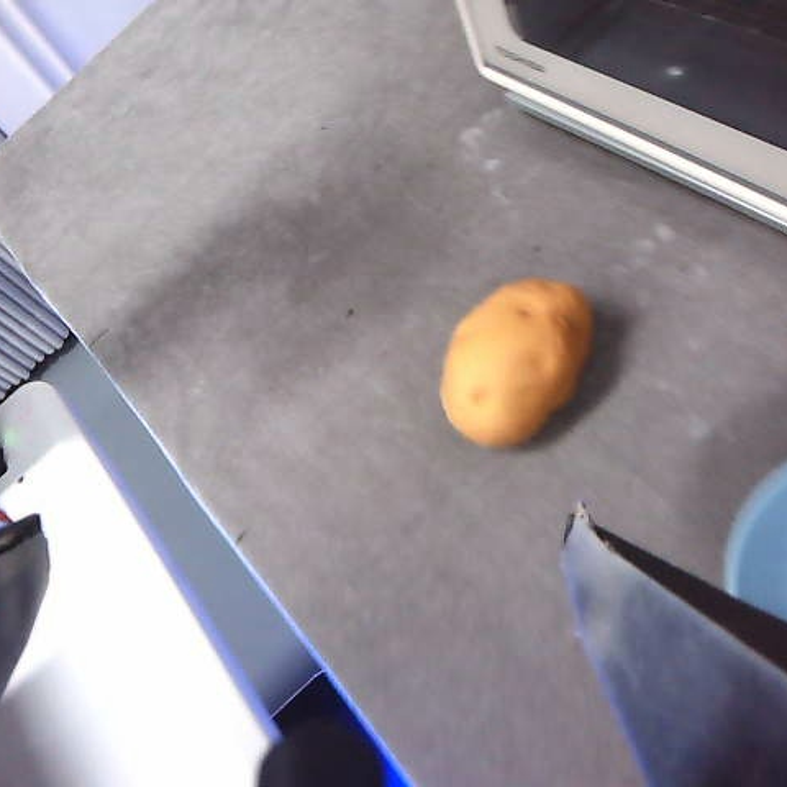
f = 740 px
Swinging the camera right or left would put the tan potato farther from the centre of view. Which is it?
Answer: left
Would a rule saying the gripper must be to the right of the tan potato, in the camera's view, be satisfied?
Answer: no
